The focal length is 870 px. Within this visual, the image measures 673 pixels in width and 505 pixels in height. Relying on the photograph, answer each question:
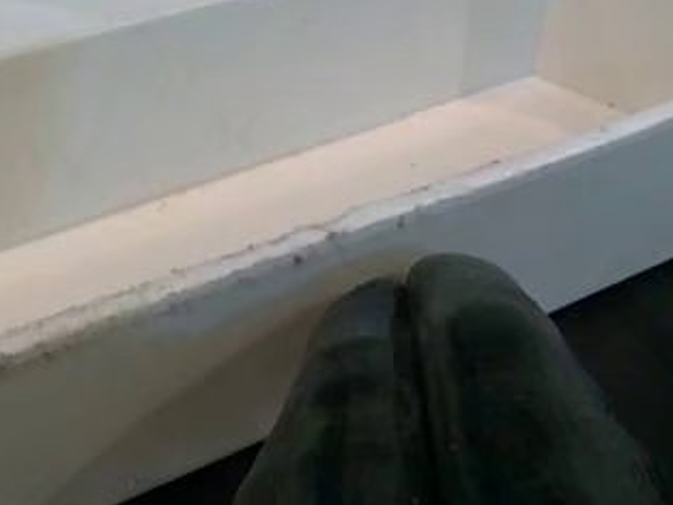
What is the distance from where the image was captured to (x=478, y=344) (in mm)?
71

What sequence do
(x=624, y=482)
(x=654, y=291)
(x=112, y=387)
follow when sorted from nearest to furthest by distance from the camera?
(x=624, y=482) < (x=112, y=387) < (x=654, y=291)

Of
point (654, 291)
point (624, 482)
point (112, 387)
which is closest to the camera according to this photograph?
point (624, 482)

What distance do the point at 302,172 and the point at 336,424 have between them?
8.8 centimetres

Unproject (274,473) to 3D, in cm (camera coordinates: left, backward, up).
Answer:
(0.5, -6.4, -1.6)

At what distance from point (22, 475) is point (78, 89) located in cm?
5.7

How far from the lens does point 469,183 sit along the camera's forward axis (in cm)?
9.2

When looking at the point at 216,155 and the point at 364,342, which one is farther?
the point at 216,155

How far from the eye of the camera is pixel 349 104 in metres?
0.151

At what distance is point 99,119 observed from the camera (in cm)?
12.8

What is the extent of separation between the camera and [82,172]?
0.132 m

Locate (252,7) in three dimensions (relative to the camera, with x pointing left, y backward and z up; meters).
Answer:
(0.013, -0.131, 0.037)

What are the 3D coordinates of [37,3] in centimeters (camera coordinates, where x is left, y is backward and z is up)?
(6.6, -18.8, 5.5)

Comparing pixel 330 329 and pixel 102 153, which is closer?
pixel 330 329

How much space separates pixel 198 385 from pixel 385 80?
0.078 meters

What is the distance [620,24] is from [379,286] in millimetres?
94

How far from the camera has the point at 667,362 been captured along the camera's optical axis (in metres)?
0.121

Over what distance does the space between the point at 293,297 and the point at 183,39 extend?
5.6 cm

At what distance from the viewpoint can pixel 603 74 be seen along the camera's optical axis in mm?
159

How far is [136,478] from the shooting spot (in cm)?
10.1

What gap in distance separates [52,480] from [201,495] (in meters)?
0.019

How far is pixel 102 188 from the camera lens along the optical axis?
0.136 meters

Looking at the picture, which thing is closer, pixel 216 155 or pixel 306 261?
pixel 306 261
